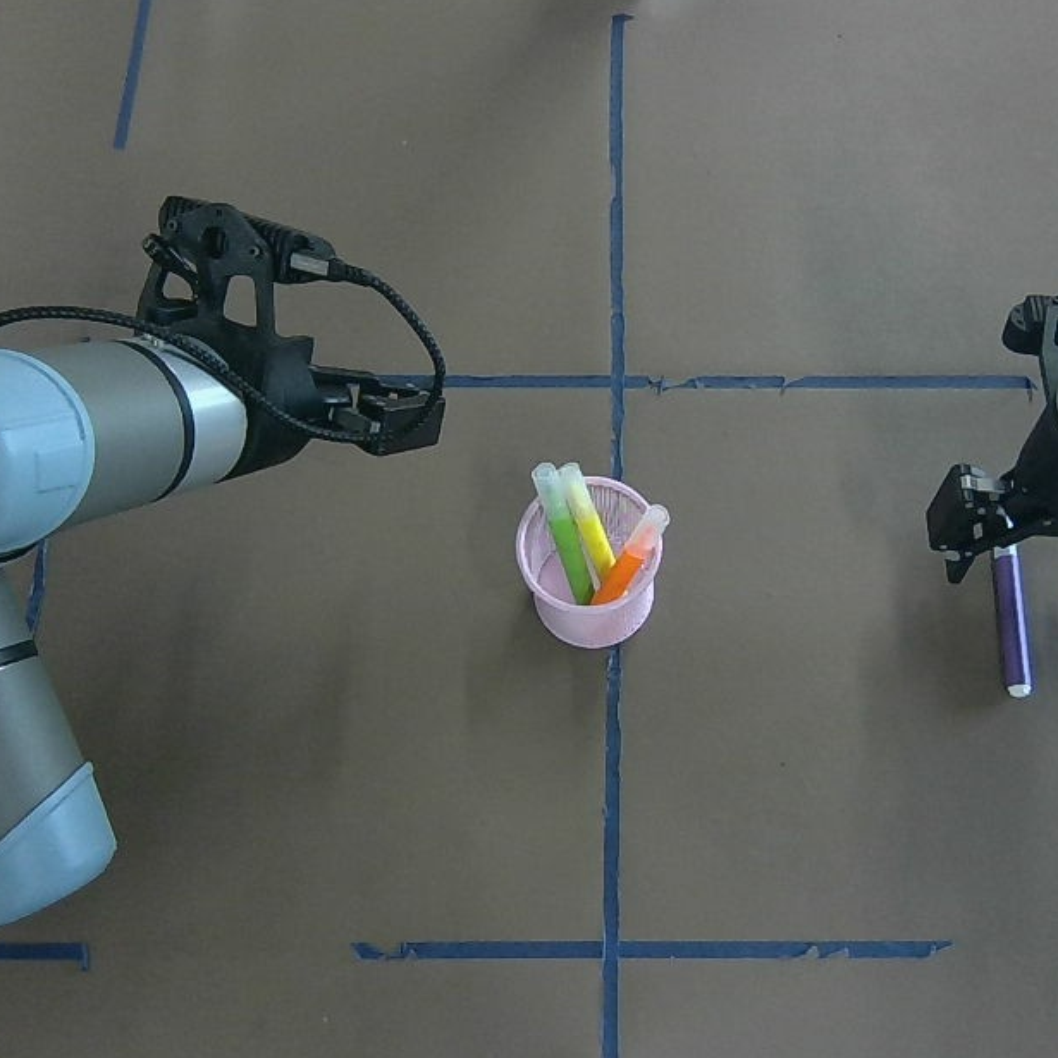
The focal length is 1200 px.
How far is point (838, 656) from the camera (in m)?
0.824
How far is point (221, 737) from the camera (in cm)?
79.8
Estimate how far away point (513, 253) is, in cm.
93.5
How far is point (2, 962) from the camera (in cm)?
75.0
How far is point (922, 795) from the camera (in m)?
0.793
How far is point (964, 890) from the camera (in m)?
0.770
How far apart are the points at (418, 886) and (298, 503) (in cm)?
28.3
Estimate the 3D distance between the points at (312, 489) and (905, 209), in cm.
50.7
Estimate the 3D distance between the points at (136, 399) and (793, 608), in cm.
47.1
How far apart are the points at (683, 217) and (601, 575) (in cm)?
33.1
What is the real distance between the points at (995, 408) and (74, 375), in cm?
63.9
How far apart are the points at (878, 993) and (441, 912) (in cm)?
27.8
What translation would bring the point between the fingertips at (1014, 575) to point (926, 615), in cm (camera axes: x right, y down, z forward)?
-5.4, 2.8, 2.3
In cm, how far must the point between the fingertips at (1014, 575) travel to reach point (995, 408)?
14.6
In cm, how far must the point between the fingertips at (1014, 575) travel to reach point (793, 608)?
15.0
